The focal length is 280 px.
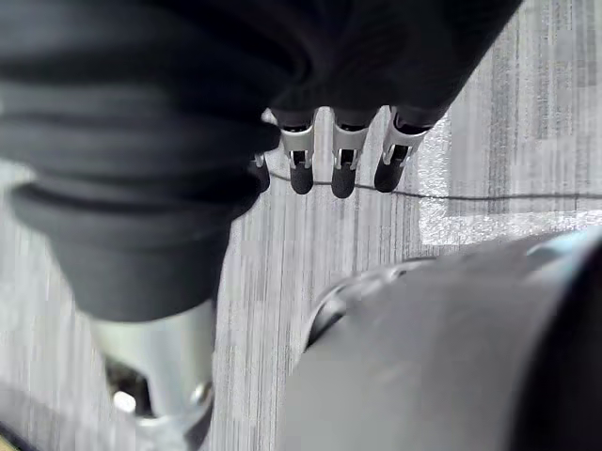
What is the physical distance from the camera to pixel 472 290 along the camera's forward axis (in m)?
0.15

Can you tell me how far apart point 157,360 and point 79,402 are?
1263mm

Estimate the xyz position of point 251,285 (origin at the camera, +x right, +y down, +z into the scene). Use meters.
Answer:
(-0.106, 0.119, 0.685)

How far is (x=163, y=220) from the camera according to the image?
0.05 metres

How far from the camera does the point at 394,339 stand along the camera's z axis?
15.2 centimetres

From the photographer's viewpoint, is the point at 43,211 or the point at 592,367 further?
the point at 592,367

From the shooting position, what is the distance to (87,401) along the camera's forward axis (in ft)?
3.06

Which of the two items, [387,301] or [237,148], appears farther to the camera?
[387,301]

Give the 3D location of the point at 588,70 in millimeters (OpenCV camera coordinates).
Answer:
(445, -251, 416)

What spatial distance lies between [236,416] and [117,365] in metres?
0.76

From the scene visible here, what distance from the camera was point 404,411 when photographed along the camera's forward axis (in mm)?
121

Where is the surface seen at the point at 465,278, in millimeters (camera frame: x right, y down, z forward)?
(97, 24, 162)

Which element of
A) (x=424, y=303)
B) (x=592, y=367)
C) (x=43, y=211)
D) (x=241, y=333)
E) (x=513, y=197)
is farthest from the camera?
(x=241, y=333)

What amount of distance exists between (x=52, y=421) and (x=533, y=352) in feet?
4.95

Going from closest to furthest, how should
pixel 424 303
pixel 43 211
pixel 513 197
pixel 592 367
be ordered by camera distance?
pixel 43 211 → pixel 592 367 → pixel 424 303 → pixel 513 197

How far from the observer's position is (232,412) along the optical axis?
0.70 meters

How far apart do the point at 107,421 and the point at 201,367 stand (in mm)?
1136

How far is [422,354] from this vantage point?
0.440 feet

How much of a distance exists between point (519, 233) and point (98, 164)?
0.56 meters

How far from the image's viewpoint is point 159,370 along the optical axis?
0.208ft

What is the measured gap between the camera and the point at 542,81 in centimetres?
44.5

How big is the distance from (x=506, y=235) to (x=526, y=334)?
1.399 feet
